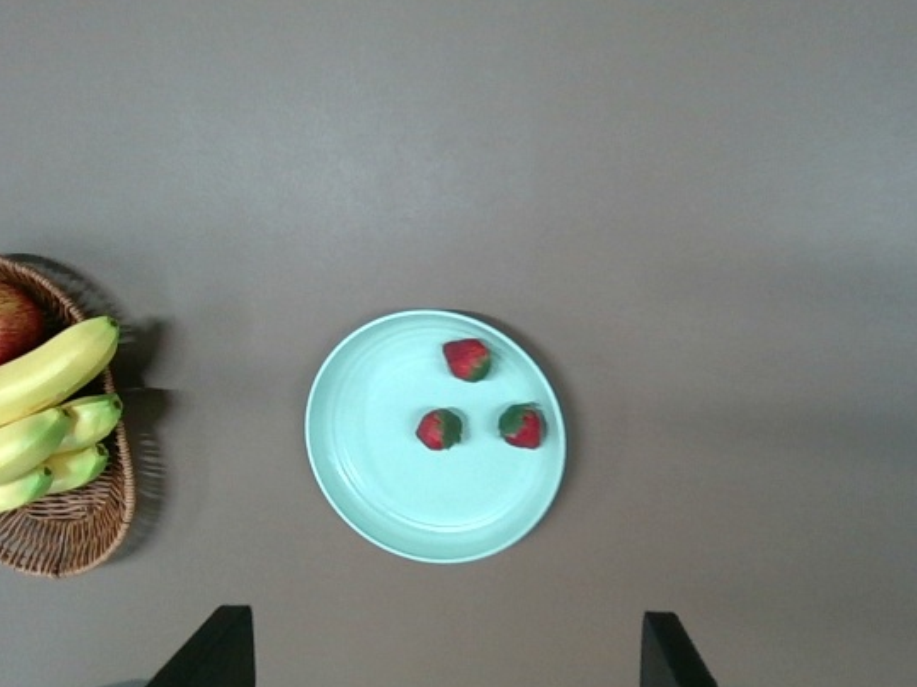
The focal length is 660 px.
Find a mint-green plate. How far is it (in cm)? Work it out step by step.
Pixel: (456, 504)
Endpoints: (341, 342), (528, 530)
Size in pixels = √((528 - 341)² + (530 - 342)²) = 265 px
Actual size ≈ 19.9 cm
Distance = focal length · actual size / size in pixels = 660 · 19.9 / 265 = 49.6 cm
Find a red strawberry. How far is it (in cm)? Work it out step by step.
Pixel: (468, 357)
Endpoints: (446, 360), (490, 360)
Size in pixels = 490 - 446 = 44 px
Actual size ≈ 3.2 cm
Distance = focal length · actual size / size in pixels = 660 · 3.2 / 44 = 48.0 cm
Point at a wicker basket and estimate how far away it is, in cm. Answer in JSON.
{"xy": [60, 536], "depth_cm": 58.3}
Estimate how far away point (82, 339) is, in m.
0.473
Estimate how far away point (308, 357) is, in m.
0.518
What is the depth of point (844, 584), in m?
0.495
